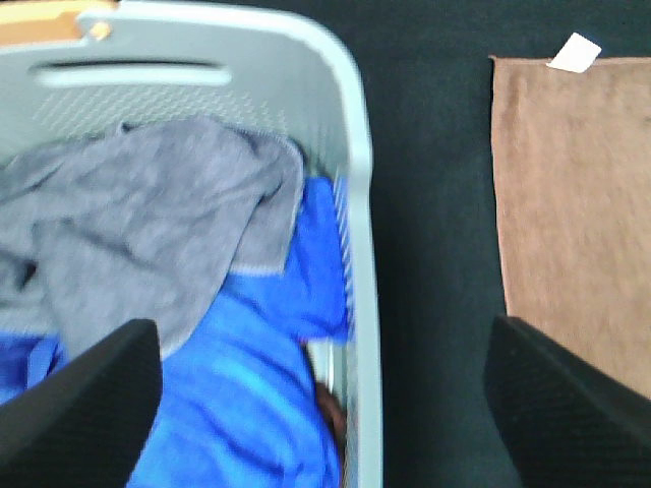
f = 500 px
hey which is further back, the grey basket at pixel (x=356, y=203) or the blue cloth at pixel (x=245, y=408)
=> the blue cloth
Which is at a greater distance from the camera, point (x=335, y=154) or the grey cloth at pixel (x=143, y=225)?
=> the grey cloth at pixel (x=143, y=225)
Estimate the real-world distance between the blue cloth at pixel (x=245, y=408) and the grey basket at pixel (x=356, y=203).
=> 0.166 m
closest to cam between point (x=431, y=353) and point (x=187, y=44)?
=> point (x=187, y=44)
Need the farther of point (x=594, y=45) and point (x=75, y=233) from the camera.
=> point (x=594, y=45)
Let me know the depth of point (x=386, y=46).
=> 0.444 m
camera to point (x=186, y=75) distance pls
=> 0.290 m
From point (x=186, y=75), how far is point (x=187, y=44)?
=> 0.037 m
